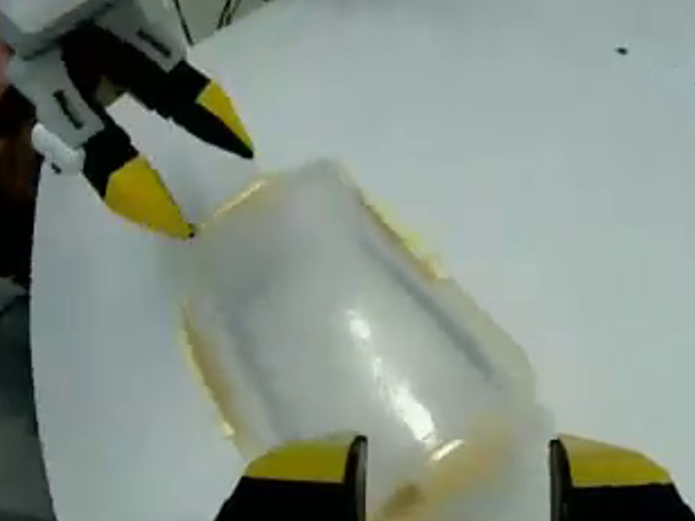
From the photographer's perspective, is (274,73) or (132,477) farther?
(274,73)

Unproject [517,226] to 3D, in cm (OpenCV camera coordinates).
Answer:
(10.1, -2.0, 27.0)

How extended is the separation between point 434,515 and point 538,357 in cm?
9.4

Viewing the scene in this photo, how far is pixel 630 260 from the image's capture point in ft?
0.752

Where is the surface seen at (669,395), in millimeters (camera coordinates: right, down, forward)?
(148, 68, 183)

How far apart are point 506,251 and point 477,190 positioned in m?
0.053

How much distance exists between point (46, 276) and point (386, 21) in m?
0.458

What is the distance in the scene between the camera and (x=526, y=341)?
22.8 centimetres

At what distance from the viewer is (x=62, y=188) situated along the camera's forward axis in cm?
52.7

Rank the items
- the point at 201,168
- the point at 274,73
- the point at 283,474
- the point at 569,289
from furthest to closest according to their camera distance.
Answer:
the point at 274,73 → the point at 201,168 → the point at 569,289 → the point at 283,474

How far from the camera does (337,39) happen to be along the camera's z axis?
1.607ft

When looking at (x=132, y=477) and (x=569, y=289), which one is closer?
(x=569, y=289)

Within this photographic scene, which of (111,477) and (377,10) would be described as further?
(377,10)

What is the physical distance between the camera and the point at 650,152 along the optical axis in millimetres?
264

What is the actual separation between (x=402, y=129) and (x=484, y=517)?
0.905 ft

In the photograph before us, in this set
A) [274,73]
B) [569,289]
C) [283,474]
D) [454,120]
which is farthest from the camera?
[274,73]

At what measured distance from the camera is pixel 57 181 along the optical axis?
548 mm

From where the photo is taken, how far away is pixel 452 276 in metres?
0.266

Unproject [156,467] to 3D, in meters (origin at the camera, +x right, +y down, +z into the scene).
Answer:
(-0.124, 0.127, 0.261)

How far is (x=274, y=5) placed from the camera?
0.634 meters

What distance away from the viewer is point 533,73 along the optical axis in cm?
34.9

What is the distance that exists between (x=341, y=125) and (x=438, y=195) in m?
0.124

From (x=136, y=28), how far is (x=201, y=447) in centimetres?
24.1
